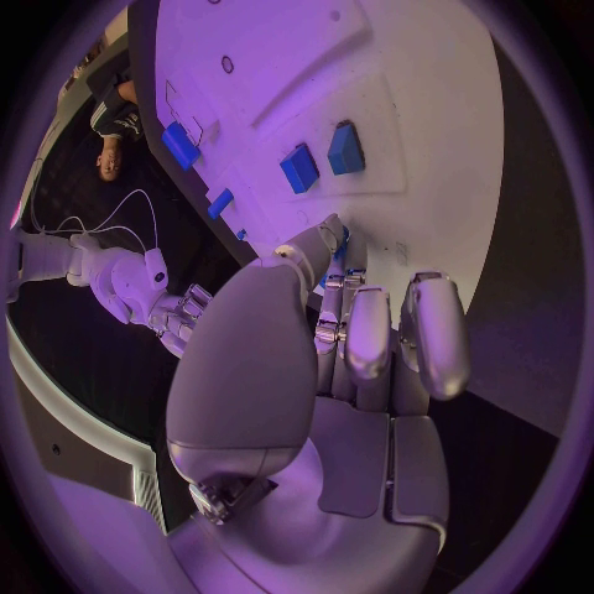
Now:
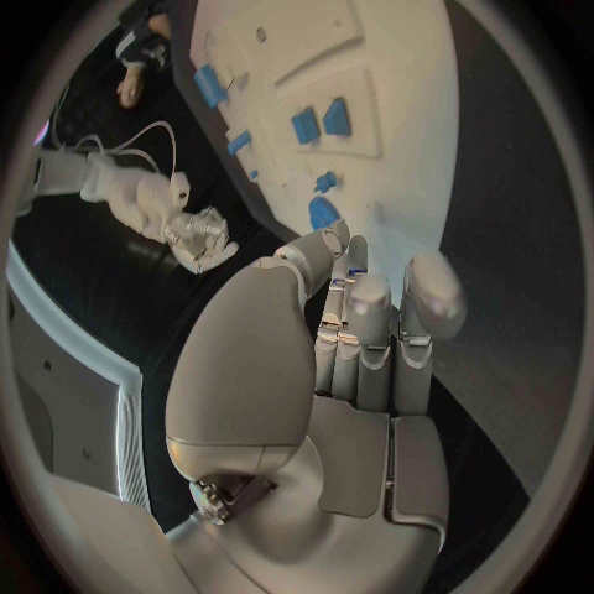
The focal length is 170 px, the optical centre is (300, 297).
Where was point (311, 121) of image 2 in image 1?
[306, 162]
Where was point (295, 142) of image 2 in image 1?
[287, 192]
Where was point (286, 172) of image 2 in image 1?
[278, 226]
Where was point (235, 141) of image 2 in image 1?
[217, 202]
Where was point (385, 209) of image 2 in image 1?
[411, 250]
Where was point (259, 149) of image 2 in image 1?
[243, 205]
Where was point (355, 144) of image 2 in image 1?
[371, 179]
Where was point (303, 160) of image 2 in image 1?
[298, 209]
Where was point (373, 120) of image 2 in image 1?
[395, 144]
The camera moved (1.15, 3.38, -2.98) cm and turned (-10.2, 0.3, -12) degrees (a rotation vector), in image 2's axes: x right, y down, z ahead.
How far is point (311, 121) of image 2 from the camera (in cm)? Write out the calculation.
Same point in image 1: (306, 162)
Lens distortion: too large to triangulate
Depth ≈ 11.3 cm
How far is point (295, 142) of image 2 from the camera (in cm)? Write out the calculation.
Same point in image 1: (287, 192)
Lens distortion: too large to triangulate
Depth ≈ 15.8 cm
